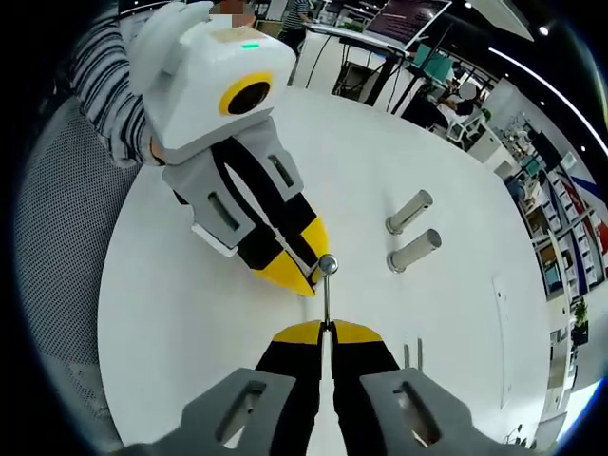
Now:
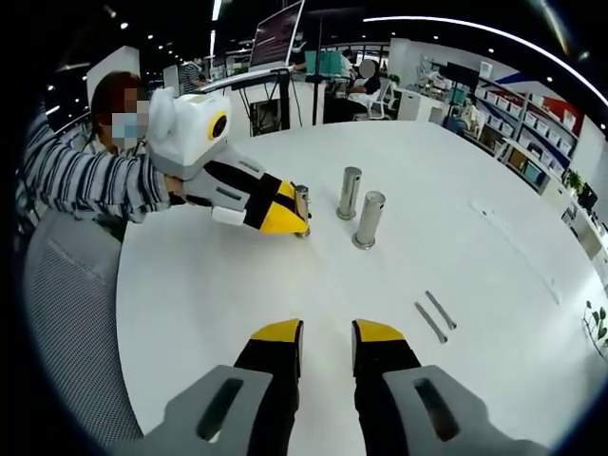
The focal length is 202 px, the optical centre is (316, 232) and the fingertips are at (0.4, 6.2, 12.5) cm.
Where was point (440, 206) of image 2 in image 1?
[470, 267]
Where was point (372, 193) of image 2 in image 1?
[433, 232]
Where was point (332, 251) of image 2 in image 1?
[364, 259]
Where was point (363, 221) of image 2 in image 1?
[408, 249]
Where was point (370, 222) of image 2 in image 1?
[414, 254]
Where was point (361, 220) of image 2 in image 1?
[407, 247]
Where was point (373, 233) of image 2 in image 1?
[409, 263]
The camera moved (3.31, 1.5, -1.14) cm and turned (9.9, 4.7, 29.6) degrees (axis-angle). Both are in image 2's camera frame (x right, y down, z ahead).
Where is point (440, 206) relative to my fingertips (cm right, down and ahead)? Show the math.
Same point in image 1: (470, 267)
Lens distortion: too large to triangulate
Depth ~ 27.8 cm
Right of the camera ~ 19.9 cm
Down from the camera ~ -4.1 cm
Offset = (right, down, depth) - fingertips = (19.9, -4.1, 27.8) - (0.4, 6.2, 12.5) = (19.5, -10.3, 15.3) cm
Is that point where the fingertips would close? no
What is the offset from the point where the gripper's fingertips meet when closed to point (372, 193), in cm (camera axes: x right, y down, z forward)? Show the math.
Same point in image 1: (433, 232)
Lens distortion: too large to triangulate
Depth ~ 18.2 cm
Right of the camera ~ 5.3 cm
Down from the camera ~ -3.7 cm
Offset = (right, down, depth) - fingertips = (5.3, -3.7, 18.2) - (0.4, 6.2, 12.5) = (4.9, -9.9, 5.7) cm
Is that point where the fingertips would close? no
